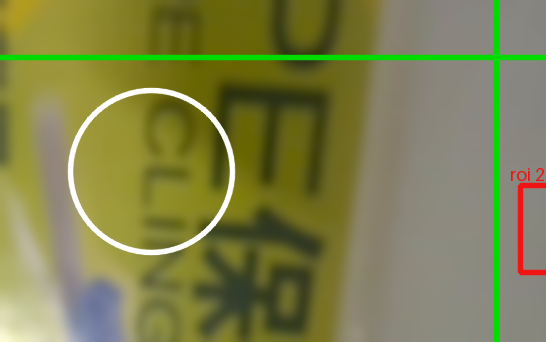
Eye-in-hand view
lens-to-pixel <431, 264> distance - 12.7 cm.
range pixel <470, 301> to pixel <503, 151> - 3.7 cm.
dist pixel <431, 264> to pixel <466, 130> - 3.3 cm.
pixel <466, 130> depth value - 12.8 cm.
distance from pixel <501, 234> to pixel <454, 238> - 1.2 cm.
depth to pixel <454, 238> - 12.8 cm.
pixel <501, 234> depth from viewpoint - 13.0 cm.
